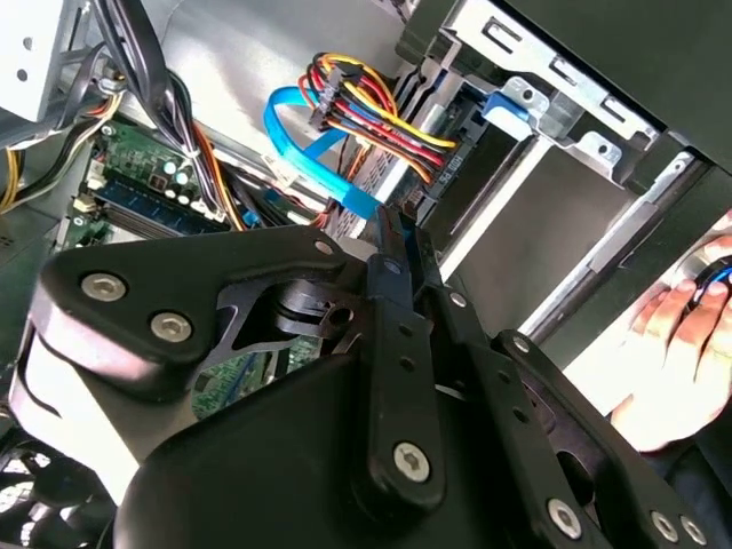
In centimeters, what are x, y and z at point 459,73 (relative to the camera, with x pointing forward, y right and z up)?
(16.9, 3.5, 7.4)

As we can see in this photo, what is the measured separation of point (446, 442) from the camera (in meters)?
0.082

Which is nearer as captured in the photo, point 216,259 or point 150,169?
point 216,259

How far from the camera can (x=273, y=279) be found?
0.100m

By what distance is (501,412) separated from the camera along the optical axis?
85 mm

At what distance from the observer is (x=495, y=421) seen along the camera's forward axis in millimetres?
82

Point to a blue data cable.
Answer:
(278, 133)

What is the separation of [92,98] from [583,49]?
25.2cm

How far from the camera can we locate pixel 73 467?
1.055 feet

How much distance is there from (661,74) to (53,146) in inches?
13.32

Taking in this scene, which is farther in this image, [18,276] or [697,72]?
[18,276]

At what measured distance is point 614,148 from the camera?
0.159 metres

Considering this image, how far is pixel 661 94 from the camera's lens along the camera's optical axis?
13.7 centimetres

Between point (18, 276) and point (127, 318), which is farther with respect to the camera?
point (18, 276)

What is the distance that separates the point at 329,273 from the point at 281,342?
0.073 feet

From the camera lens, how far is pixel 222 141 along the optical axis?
0.310m

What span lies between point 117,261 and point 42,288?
0.042 feet

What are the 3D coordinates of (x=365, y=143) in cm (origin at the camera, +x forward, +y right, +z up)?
(23.6, 0.0, 6.6)
